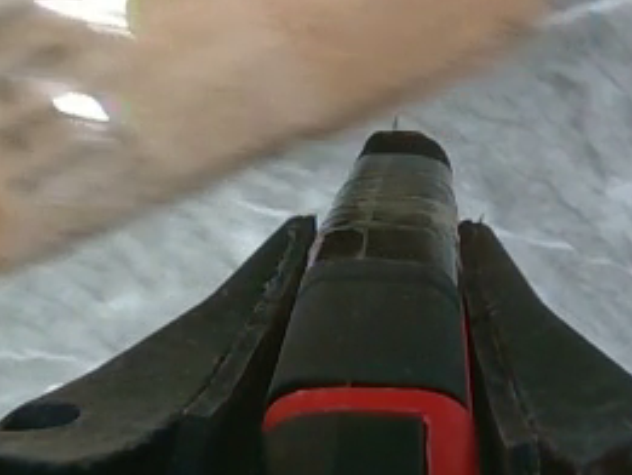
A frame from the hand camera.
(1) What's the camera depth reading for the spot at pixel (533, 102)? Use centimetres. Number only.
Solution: 33.2
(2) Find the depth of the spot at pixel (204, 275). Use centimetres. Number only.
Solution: 37.3
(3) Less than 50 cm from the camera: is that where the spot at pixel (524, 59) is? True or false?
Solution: true
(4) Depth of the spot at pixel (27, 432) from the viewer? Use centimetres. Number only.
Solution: 7.6
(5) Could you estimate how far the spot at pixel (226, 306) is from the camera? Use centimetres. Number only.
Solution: 11.0
